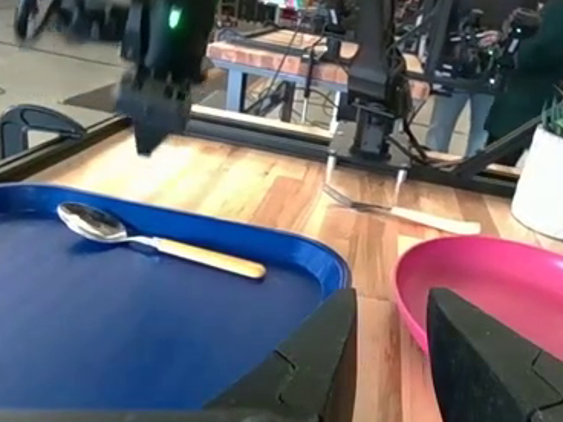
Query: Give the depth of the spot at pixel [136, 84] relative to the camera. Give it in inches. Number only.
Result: 14.8
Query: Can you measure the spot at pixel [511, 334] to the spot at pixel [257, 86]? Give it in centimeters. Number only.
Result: 184.0
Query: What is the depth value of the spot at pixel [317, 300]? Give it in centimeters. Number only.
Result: 41.9
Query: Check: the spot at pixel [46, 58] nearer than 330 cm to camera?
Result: no
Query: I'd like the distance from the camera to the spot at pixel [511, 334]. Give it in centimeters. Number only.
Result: 7.7
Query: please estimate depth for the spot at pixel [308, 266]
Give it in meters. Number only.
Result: 0.463
